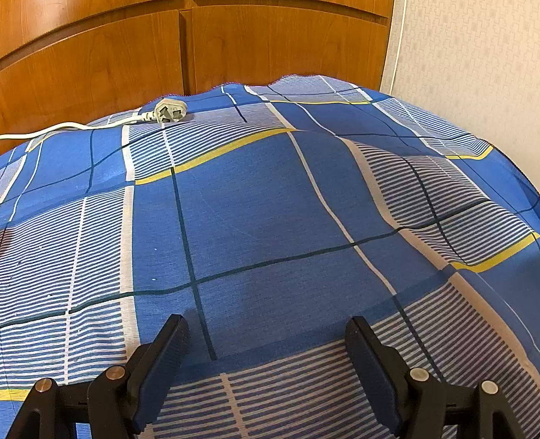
What is the depth value of the spot at pixel column 124, row 51 (inches)? Leave out the unit. -> 11.6
Give an estimate of the distance between the spot at pixel column 78, row 128 and the table located at column 271, row 213. Use inches. Leave out the unit. -> 12.0
Please identify which of the spot at pixel column 271, row 118 and the table located at column 271, row 213 is nearest the camera. -> table located at column 271, row 213
At what distance from the camera does the spot at pixel column 54, row 378 appear (inches)? Leave out the unit. -> 3.1
Which is more close to camera, the spot at pixel column 78, row 128 or the spot at pixel column 229, row 20? -> spot at pixel column 78, row 128
